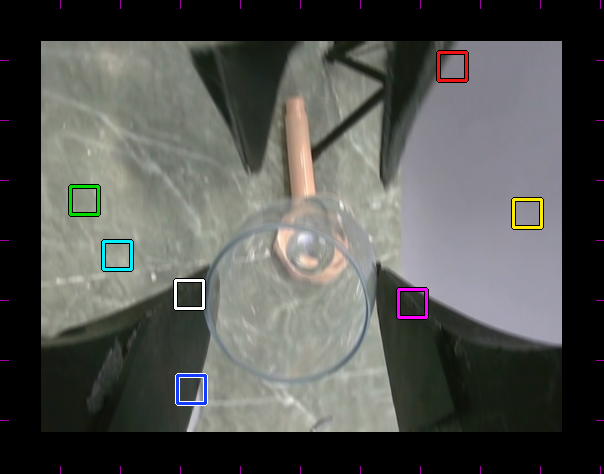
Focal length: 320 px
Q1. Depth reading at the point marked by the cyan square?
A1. Close to 335 mm.

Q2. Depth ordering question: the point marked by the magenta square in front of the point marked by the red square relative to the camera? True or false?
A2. True.

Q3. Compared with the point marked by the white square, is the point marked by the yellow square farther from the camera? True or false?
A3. True.

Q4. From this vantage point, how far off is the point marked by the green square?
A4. About 315 mm.

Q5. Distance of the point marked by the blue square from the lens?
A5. Estimated at 115 mm.

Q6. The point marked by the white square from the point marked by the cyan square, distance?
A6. My estimate is 276 mm.

